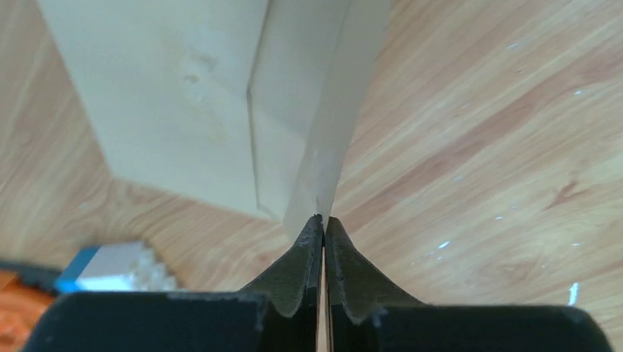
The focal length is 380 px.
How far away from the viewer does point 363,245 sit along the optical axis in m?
0.249

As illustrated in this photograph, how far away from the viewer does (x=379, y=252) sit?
0.826 feet

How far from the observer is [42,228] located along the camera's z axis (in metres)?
0.285

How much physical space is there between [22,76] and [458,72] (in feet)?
0.727

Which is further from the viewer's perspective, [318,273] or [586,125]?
[586,125]

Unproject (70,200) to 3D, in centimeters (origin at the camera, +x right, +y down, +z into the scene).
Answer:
(-16.4, 1.7, 26.1)

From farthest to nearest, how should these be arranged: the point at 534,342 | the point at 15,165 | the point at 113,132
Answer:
the point at 15,165
the point at 113,132
the point at 534,342

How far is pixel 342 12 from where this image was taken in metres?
0.161

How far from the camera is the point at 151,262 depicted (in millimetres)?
279

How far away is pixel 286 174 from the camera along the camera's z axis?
221 mm

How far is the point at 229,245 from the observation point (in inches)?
10.56

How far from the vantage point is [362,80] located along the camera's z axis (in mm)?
178

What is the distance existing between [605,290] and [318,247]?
0.249 metres

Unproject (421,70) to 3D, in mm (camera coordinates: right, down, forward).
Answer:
(51, -48, 171)

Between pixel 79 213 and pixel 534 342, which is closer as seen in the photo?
pixel 534 342

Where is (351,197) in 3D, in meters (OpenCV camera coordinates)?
(0.024, 0.013, 0.224)

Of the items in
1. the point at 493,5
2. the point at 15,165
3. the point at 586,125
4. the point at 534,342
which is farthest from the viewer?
the point at 15,165

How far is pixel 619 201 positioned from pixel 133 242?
31.2 centimetres

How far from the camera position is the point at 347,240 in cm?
11.6

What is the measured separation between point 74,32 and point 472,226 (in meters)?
0.238

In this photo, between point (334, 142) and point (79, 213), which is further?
point (79, 213)

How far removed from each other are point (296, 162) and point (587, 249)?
0.618 feet

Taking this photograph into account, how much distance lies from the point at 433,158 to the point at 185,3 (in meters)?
0.141
